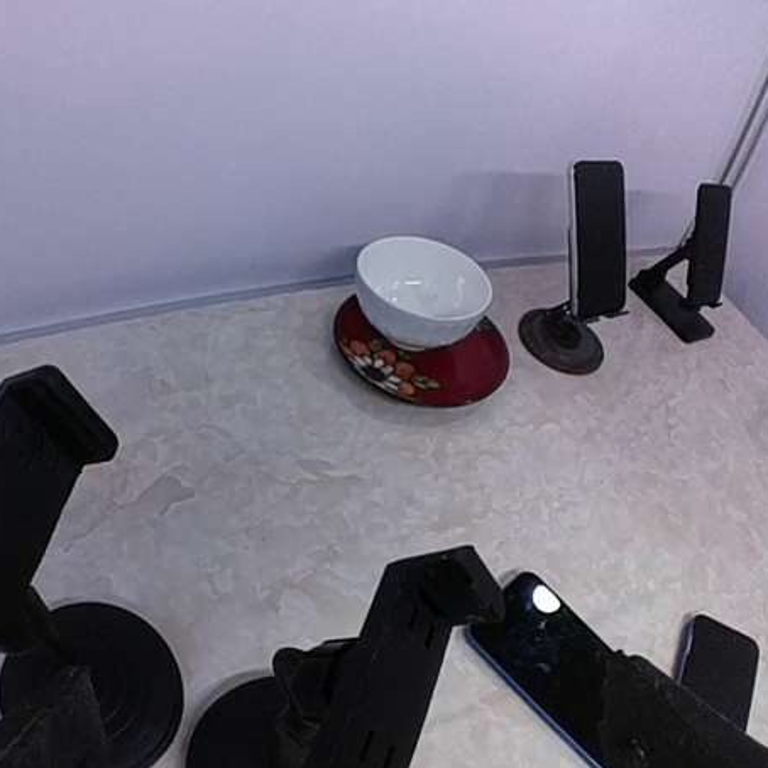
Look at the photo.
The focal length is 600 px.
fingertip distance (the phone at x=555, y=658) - 313 millimeters
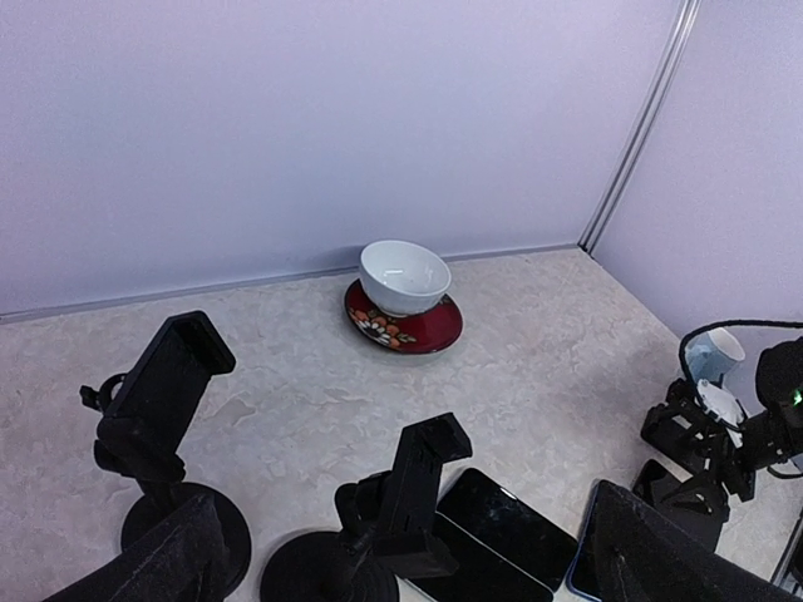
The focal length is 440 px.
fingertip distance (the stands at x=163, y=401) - 126 millimeters
